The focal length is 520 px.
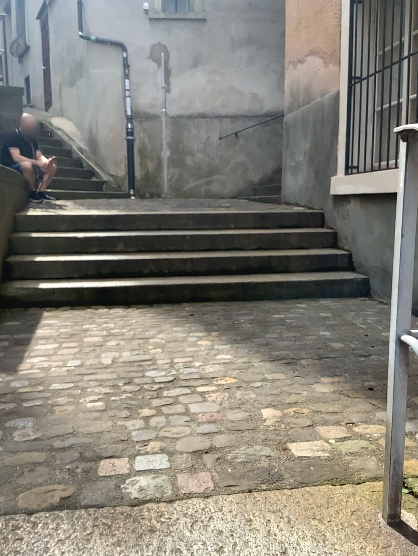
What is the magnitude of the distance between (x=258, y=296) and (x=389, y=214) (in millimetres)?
1068

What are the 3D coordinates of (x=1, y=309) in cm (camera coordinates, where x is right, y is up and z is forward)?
(-137, -21, 342)

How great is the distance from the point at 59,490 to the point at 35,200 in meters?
3.92

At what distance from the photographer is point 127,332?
2940 mm

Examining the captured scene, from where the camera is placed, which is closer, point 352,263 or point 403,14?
point 403,14

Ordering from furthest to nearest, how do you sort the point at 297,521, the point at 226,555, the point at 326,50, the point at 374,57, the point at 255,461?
1. the point at 326,50
2. the point at 374,57
3. the point at 255,461
4. the point at 297,521
5. the point at 226,555

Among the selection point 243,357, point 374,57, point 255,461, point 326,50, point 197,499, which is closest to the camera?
point 197,499

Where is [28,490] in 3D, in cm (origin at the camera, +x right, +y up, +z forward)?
(-47, -55, 135)

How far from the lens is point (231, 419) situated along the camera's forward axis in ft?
5.86

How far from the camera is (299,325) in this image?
10.1ft

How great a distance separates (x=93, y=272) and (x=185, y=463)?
2.61 meters

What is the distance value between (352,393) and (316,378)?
0.20 m

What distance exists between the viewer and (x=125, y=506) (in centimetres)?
129

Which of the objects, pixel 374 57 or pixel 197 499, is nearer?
pixel 197 499

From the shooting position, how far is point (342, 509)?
1.27 meters

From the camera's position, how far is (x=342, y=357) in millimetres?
2475

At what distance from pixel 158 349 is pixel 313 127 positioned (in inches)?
120

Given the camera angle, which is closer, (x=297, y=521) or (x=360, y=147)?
(x=297, y=521)

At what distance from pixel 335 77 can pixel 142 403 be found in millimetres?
3681

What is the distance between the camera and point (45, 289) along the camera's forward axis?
360cm

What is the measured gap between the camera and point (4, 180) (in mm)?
3520

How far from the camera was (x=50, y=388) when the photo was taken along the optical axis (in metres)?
2.07

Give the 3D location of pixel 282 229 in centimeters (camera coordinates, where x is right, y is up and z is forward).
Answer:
(67, 44, 473)
